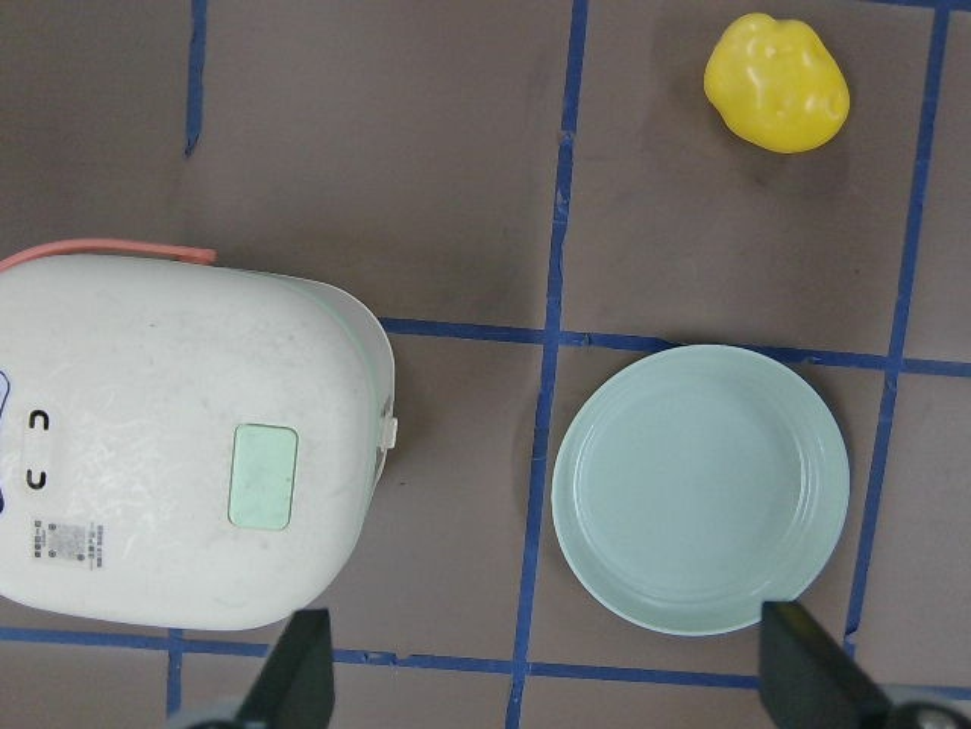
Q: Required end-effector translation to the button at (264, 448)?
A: 107 millimeters to the left, 11 millimeters up, 137 millimeters forward
